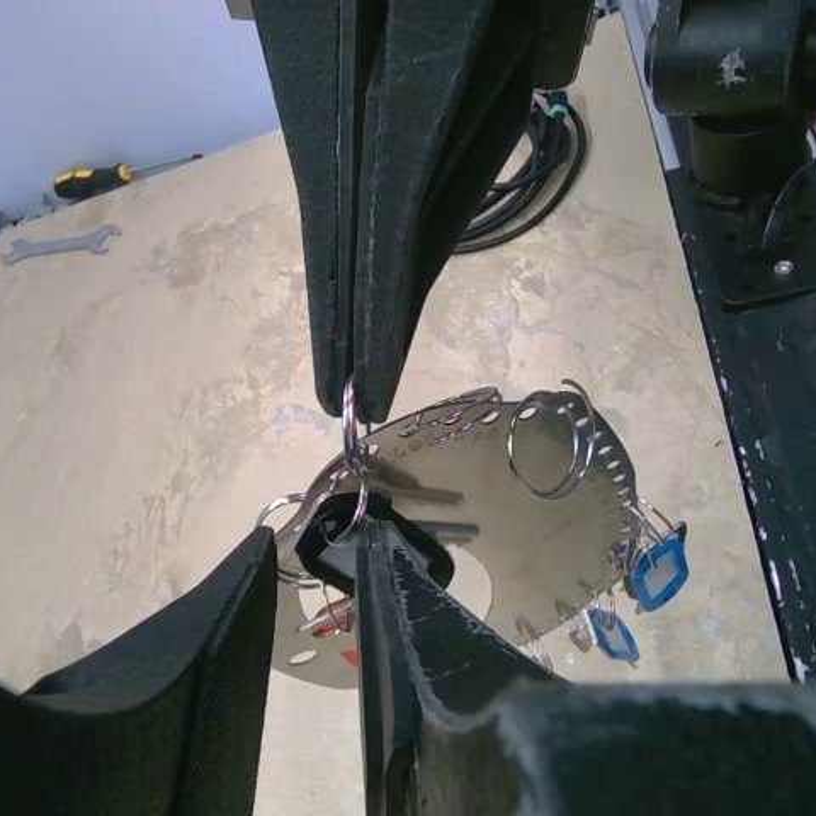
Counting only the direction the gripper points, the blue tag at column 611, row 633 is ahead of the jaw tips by 8 cm.
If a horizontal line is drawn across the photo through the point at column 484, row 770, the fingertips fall above it.
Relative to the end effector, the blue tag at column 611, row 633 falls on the right.
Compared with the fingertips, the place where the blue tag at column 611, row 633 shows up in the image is lower.
